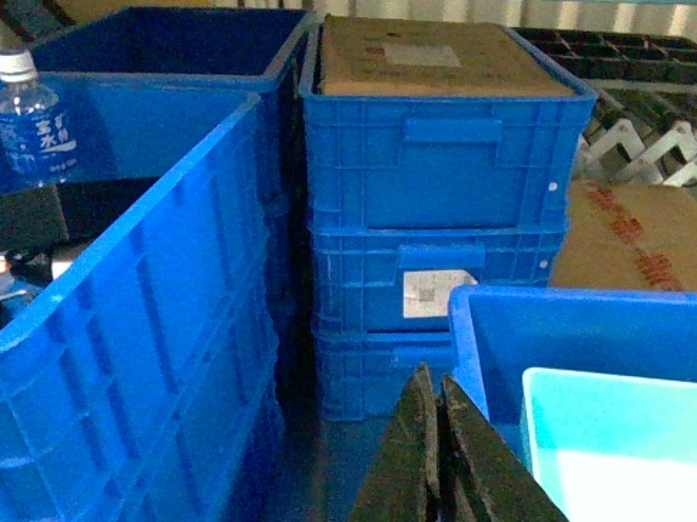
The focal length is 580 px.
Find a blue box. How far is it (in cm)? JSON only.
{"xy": [395, 162], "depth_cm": 63.3}
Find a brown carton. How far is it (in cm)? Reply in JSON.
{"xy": [369, 56], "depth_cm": 74.2}
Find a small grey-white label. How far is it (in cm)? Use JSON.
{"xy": [401, 55], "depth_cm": 76.1}
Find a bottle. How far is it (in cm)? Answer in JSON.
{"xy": [29, 112], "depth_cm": 54.2}
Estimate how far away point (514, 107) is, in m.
0.612
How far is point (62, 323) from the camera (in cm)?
29.3
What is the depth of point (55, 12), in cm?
95.1
